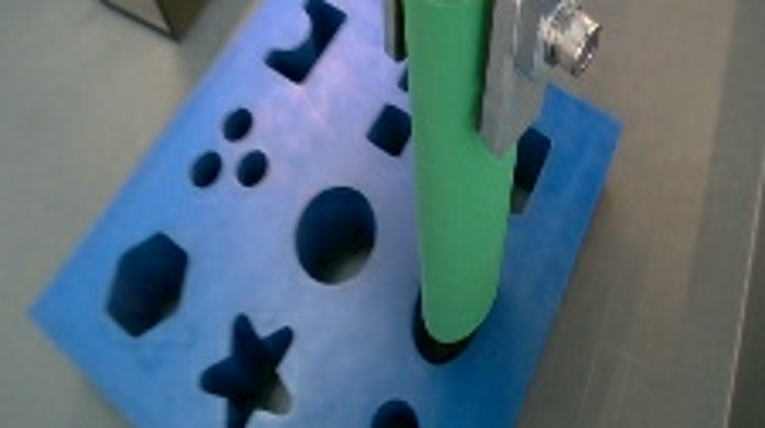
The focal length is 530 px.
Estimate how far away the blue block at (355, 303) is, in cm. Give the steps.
Actual size ≈ 22.5 cm
Opposite edges: (131, 182), (523, 394)
Size in the image = sqrt((523 - 131)^2 + (394 - 182)^2) = 446 px
Distance = focal length * actual size / size in the image = 530 * 22.5 / 446 = 26.7 cm
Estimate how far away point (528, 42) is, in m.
0.11
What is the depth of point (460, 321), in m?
0.23
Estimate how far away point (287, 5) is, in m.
0.34
